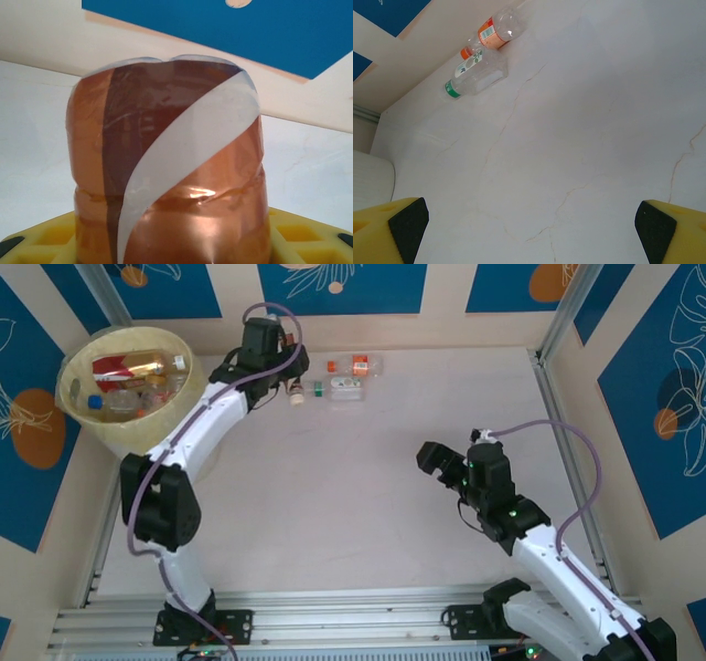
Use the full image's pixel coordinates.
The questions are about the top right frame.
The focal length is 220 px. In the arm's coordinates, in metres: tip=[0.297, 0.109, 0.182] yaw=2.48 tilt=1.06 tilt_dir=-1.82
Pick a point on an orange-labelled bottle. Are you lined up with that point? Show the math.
Orange-labelled bottle: pixel (495, 30)
Where the gripper would land if lowered straight down: (626, 226)
Gap right in the image ≈ -0.168 m
Gap up in the image ≈ 0.353 m
Image right, in the arm's axes = (cos(yaw), sin(yaw)) = (cos(2.48), sin(2.48)) = (-0.789, 0.614)
Image up, in the arm's axes = (-sin(yaw), cos(yaw)) = (-0.614, -0.789)
Move = gap right · image right + gap up · image up = -0.168 · (-0.789, 0.614) + 0.353 · (-0.614, -0.789) = (-0.084, -0.382) m
Goal = tip + move = (0.297, 0.109) + (-0.084, -0.382) = (0.213, -0.273) m
Length of the move = √((-0.084)² + (-0.382)²) = 0.391 m
Lined up (within 0.02 m)? 0.391 ≥ 0.02, so no
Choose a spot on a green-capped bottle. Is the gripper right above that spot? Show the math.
Green-capped bottle: pixel (476, 74)
Where the gripper would land if lowered straight down: (626, 226)
Gap right in the image ≈ -0.215 m
Gap up in the image ≈ 0.270 m
Image right, in the arm's axes = (cos(yaw), sin(yaw)) = (cos(2.48), sin(2.48)) = (-0.789, 0.614)
Image up, in the arm's axes = (-sin(yaw), cos(yaw)) = (-0.614, -0.789)
Move = gap right · image right + gap up · image up = -0.215 · (-0.789, 0.614) + 0.270 · (-0.614, -0.789) = (0.004, -0.345) m
Goal = tip + move = (0.297, 0.109) + (0.004, -0.345) = (0.301, -0.236) m
Length of the move = √(0.004² + (-0.345)²) = 0.345 m
Lined up (within 0.02 m)? 0.345 ≥ 0.02, so no
